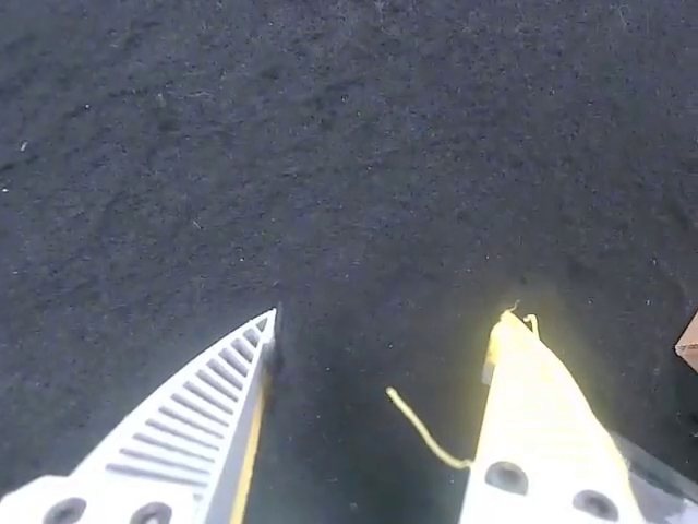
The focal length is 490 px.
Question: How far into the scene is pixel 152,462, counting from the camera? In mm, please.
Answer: Its depth is about 82 mm.

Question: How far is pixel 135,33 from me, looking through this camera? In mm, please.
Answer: It's about 186 mm away.

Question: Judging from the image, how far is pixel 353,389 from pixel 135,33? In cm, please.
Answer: My estimate is 15.3 cm.

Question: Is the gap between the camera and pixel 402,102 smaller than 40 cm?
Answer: Yes

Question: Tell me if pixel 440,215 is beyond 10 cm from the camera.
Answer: Yes

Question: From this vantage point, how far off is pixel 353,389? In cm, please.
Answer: I'd say 17.4 cm.

